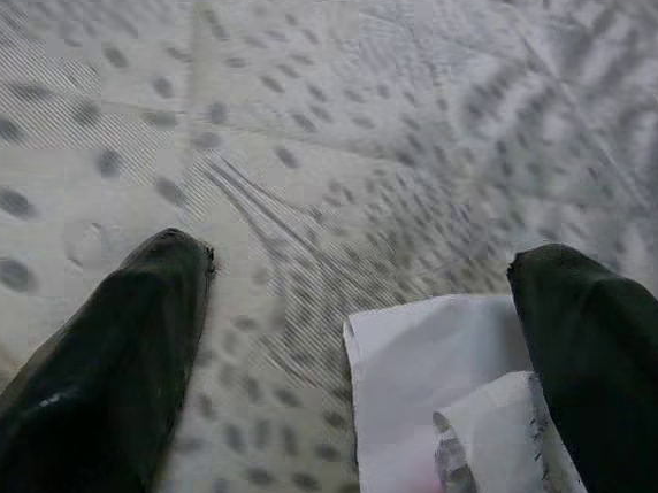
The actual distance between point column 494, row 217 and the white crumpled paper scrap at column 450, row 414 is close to 3.2 inches.
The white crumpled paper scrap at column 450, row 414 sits 3.6 inches from the camera.
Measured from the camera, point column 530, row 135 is 8.0 inches away.
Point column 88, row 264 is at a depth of 3.6 inches.
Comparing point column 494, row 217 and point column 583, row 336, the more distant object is point column 494, row 217.
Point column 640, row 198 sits 8.3 inches from the camera.
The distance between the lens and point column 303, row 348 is 3.8 inches.
